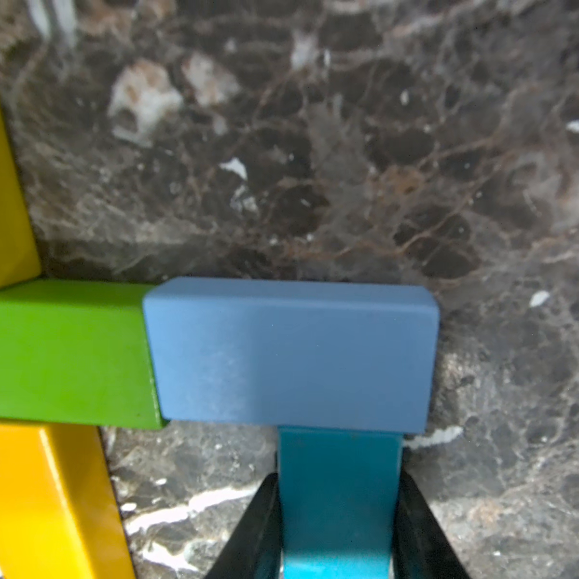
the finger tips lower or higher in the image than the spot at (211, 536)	higher
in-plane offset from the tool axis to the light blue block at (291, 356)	left by 9 millimetres, up by 47 millimetres
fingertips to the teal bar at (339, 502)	17 millimetres
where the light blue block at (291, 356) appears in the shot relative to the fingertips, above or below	above
